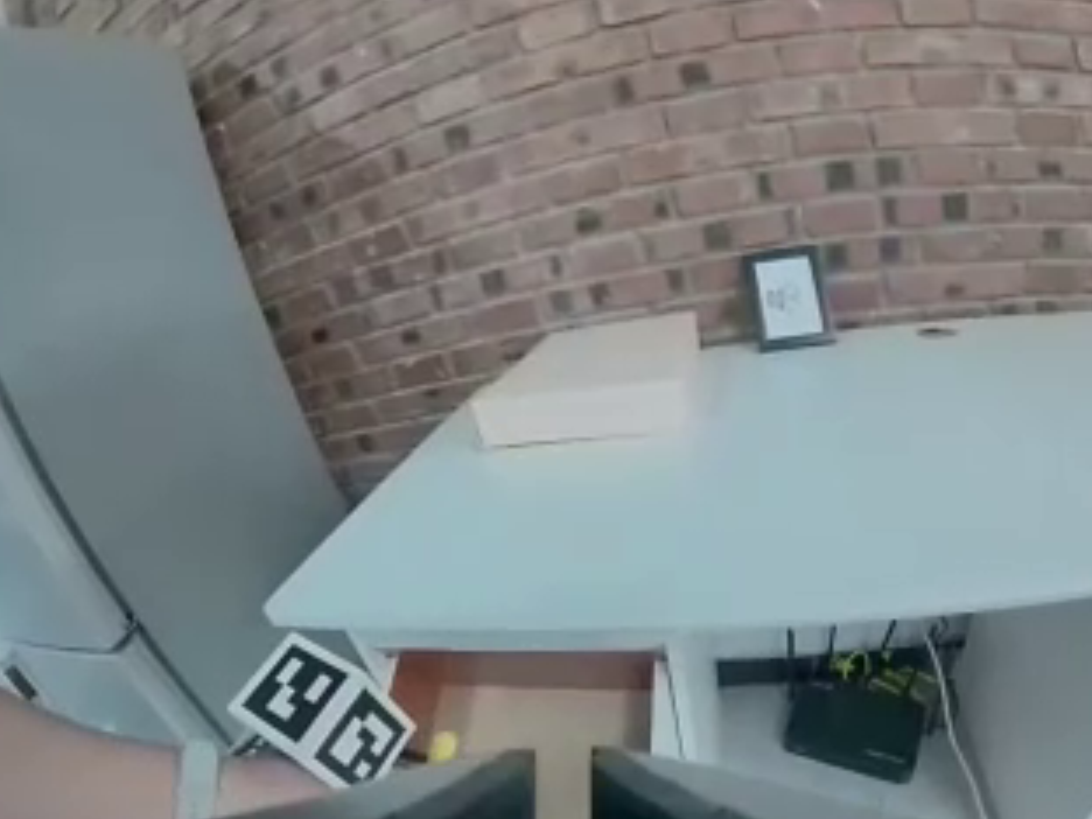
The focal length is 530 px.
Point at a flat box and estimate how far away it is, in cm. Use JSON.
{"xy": [582, 390], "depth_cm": 55.6}
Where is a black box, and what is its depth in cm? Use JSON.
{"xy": [866, 726], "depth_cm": 90.4}
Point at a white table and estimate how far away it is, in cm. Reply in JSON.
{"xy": [918, 474], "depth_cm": 38.6}
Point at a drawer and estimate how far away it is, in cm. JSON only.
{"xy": [516, 705], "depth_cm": 56.0}
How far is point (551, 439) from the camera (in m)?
0.593
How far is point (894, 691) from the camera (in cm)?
95.0
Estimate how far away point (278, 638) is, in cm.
81.6
